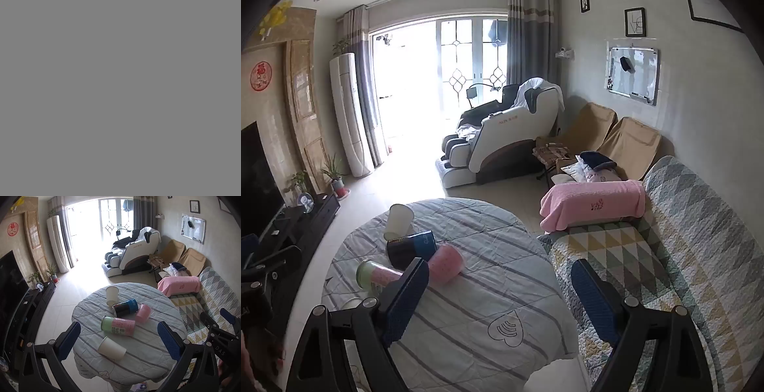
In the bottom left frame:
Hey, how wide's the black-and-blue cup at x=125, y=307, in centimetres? 6.3 centimetres or so.
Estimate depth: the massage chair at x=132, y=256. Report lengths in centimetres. That's 172.4 centimetres.
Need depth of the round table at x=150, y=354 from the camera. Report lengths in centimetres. 29.1 centimetres from the camera.
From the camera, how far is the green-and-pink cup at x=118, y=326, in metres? Approximately 0.336 metres.
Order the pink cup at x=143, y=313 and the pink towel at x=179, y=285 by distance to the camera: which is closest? The pink cup is the nearer one.
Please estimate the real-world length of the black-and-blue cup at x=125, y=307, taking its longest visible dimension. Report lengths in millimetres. It's about 113 millimetres long.
